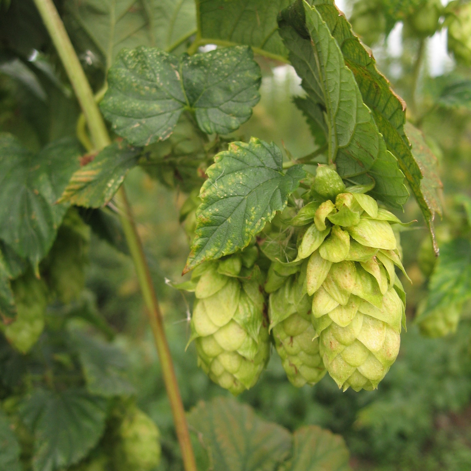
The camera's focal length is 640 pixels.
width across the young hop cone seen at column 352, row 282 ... 0.026 metres
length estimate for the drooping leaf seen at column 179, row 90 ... 0.049 metres
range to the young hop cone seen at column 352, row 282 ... 0.164 metres
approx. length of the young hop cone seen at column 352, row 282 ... 0.058 metres
